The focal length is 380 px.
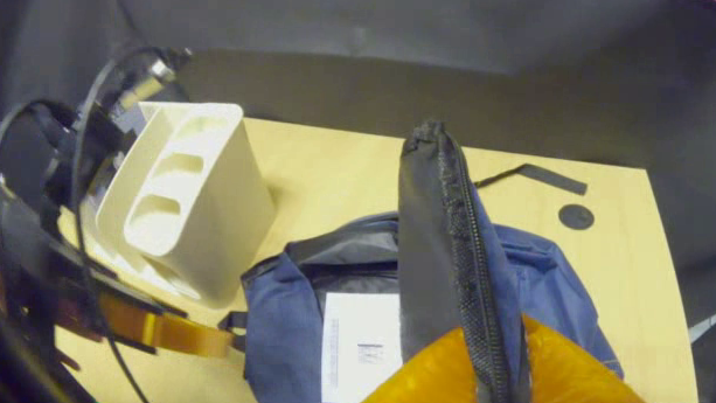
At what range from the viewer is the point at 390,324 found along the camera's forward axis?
1.334ft

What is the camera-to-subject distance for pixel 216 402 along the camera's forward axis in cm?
40.1

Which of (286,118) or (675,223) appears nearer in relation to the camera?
(675,223)

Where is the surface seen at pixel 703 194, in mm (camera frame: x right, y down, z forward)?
(579, -8, 462)

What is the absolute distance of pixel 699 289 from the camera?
59.6 centimetres

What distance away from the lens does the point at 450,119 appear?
0.642 m

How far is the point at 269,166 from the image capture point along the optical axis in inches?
29.31

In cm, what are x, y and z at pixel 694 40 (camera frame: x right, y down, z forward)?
(41.9, -25.1, 32.0)

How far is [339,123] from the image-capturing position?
2.564 feet

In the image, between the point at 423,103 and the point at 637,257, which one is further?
the point at 423,103

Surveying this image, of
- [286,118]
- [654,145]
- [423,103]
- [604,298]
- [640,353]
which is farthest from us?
[286,118]

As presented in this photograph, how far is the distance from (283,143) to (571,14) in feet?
1.989

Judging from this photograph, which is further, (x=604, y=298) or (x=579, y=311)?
(x=604, y=298)

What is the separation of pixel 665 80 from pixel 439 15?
1.161ft

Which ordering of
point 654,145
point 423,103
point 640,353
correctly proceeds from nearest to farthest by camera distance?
point 640,353
point 654,145
point 423,103

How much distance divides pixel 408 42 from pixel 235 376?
59.4 cm

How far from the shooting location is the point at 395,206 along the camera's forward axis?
59.8 cm

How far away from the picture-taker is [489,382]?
92 mm

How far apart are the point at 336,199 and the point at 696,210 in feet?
2.110

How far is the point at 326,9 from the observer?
59.8cm

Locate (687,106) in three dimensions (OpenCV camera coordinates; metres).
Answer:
(0.468, -0.162, 0.394)

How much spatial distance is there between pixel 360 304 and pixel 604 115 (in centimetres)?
47.6

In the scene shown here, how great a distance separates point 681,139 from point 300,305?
62.0 cm
